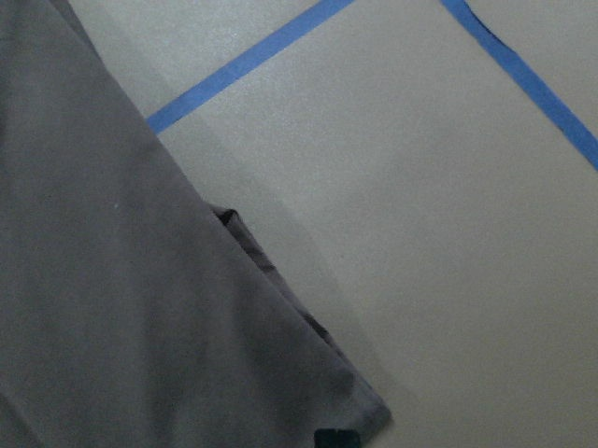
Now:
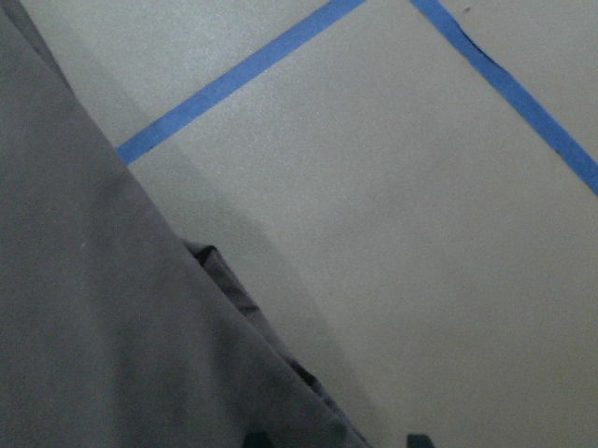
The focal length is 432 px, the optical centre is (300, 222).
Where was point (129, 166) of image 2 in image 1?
[158, 136]
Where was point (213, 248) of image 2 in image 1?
[234, 212]
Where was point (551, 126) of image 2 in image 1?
[554, 104]
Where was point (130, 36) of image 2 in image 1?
[158, 15]
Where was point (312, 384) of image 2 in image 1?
[324, 336]
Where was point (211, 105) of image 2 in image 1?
[233, 81]
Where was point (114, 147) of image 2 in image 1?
[144, 117]
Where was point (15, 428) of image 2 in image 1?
[54, 370]
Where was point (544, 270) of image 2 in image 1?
[542, 238]
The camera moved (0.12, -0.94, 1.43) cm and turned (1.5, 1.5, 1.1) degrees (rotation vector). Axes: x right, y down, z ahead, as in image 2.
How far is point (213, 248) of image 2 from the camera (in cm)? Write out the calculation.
In image 1: (234, 212)
Lens distortion: small
Without the rotation = (234, 212) rotated by (-1.5, -1.5, -1.1) degrees = (222, 225)
Disparity in y = 225 - 248 = -23 px
Pixels from centre = 225 - 222 = 3 px
Depth = (focal length * move down - pixels from centre * move ahead) / disparity = (432 * (-0.94) - 3 * 1.43) / (-23) = (-406.08 - 4.29) / (-23) = -410.37 / (-23) = 17.8 cm
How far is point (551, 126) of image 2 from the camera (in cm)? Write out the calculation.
In image 1: (554, 104)
Lens distortion: small
Without the rotation = (554, 104) rotated by (-1.5, -1.5, -1.1) degrees = (535, 113)
Disparity in x = 535 - 551 = -16 px
Pixels from centre = 535 - 300 = 235 px
Depth = (focal length * move right - pixels from centre * move ahead) / disparity = (432 * 0.12 - 235 * 1.43) / (-16) = (51.84 - 336.05) / (-16) = -284.21 / (-16) = 17.8 cm
